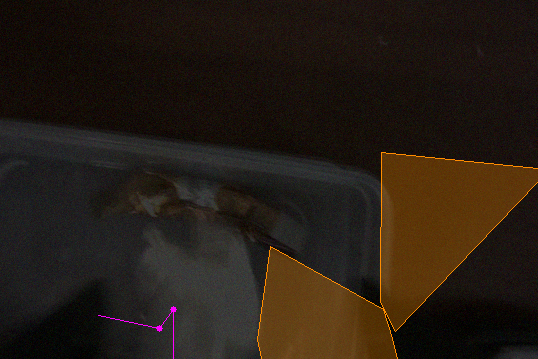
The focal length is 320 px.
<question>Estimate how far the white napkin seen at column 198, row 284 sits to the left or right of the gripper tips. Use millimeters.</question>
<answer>left 28</answer>
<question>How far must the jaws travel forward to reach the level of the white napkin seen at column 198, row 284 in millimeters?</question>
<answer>129</answer>
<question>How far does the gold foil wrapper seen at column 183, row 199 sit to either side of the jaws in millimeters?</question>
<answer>left 37</answer>
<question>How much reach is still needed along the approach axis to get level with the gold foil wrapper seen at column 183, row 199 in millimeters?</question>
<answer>141</answer>
